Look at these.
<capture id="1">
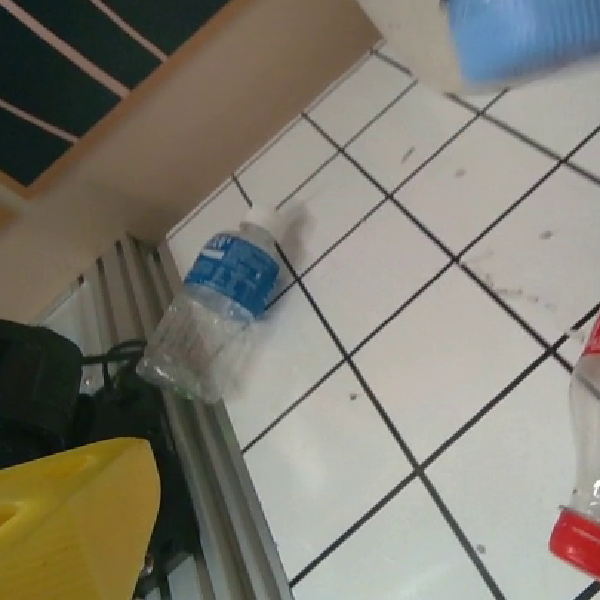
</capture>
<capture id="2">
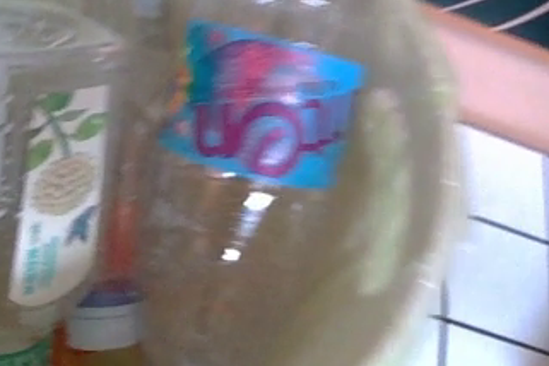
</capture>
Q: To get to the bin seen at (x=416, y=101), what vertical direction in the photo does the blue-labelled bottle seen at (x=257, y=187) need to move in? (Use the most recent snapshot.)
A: Up.
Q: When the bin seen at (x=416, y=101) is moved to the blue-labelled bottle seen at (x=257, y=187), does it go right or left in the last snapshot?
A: Left.
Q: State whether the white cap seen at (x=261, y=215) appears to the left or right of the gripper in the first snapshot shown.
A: Left.
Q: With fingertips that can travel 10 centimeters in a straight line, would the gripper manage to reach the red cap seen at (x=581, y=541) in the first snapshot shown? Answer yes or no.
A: No.
